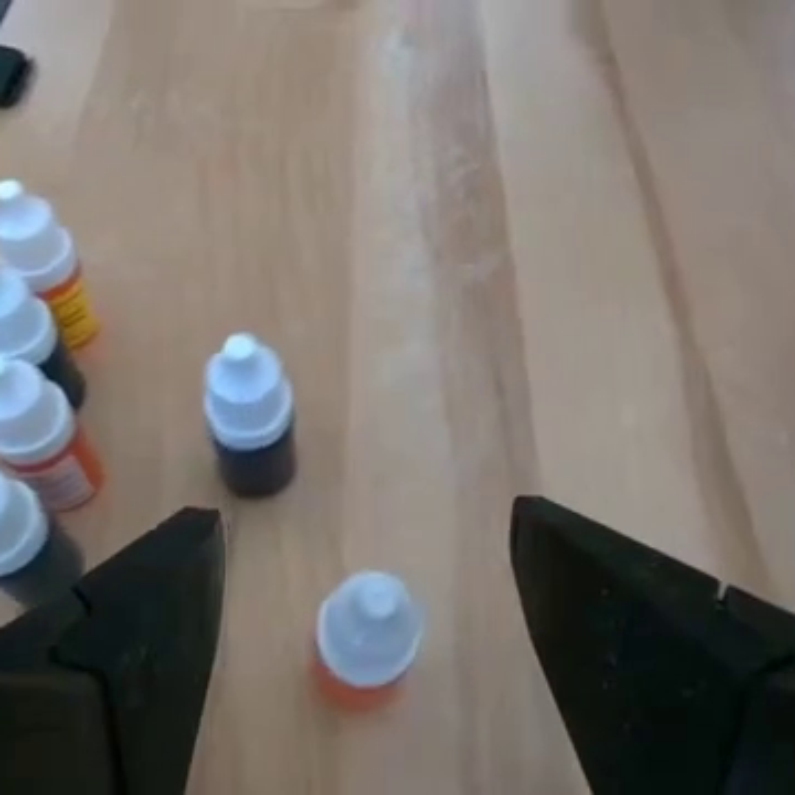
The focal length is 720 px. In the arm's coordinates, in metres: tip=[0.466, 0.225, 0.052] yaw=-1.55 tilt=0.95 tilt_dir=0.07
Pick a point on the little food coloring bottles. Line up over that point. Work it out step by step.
Little food coloring bottles: at (14, 431)
Spot straight below the gripper: (370, 553)
Gap right in the picture ≈ -0.066 m
Gap up in the picture ≈ 0.027 m
Picture right, in the arm's axes = (cos(yaw), sin(yaw)) = (cos(-1.55), sin(-1.55)) = (0.021, -1.000)
Picture up, in the arm's axes = (-sin(yaw), cos(yaw)) = (1.000, 0.021)
Move = gap right * picture right + gap up * picture up = -0.066 * (0.021, -1.000) + 0.027 * (1.000, 0.021) = (0.026, 0.067) m
Target = tip + move = (0.466, 0.225) + (0.026, 0.067) = (0.492, 0.292) m
Distance to move = sqrt(0.026^2 + 0.067^2) = 0.072 m
Lined up already (within 0.02 m)? 0.072 >= 0.02, so no
